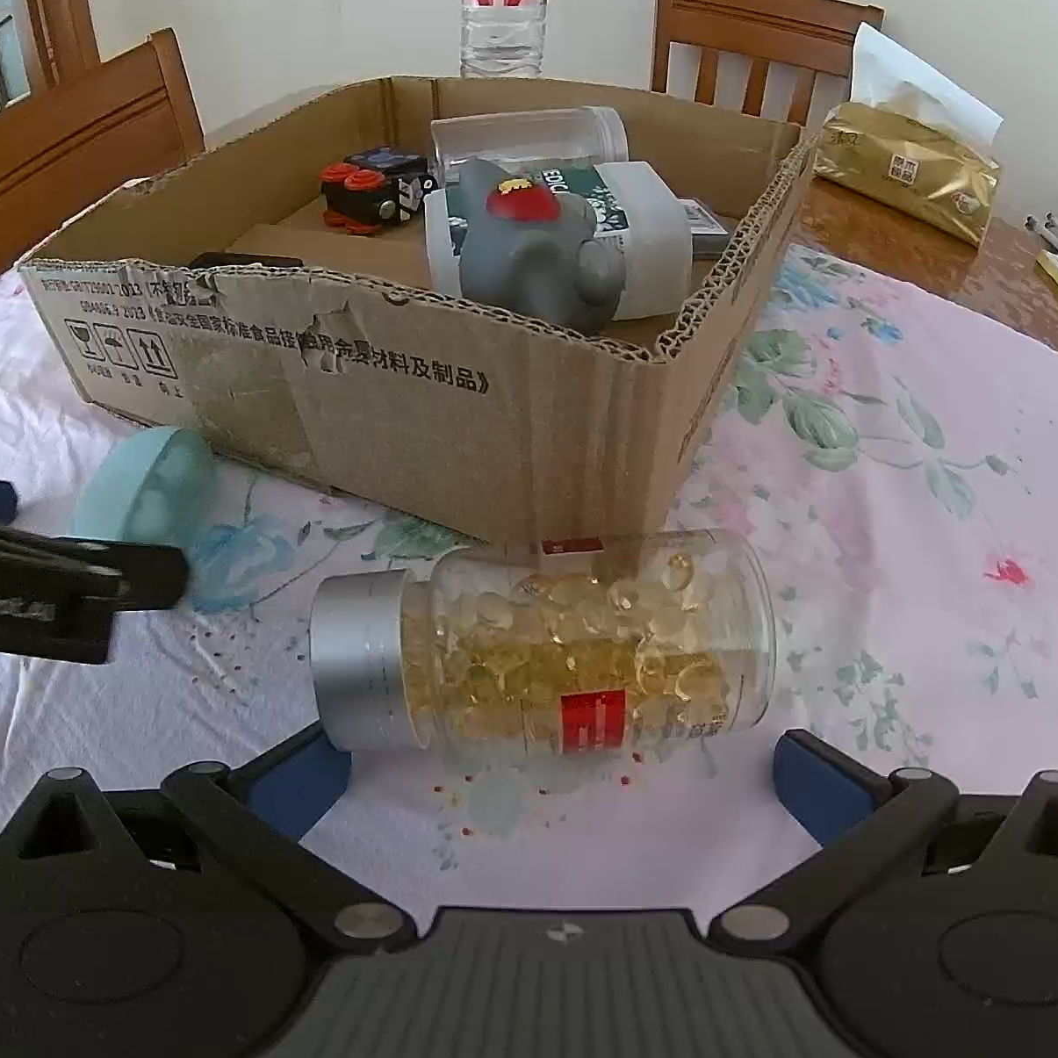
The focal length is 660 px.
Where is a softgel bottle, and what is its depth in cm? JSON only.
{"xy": [612, 642], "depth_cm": 13.1}
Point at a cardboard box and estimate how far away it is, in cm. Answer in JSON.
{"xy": [490, 423], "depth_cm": 13.7}
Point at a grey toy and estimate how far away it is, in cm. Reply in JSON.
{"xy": [534, 257], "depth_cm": 13.2}
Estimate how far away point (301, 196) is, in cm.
28.9
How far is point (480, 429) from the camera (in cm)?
14.0
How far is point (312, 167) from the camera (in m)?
0.285
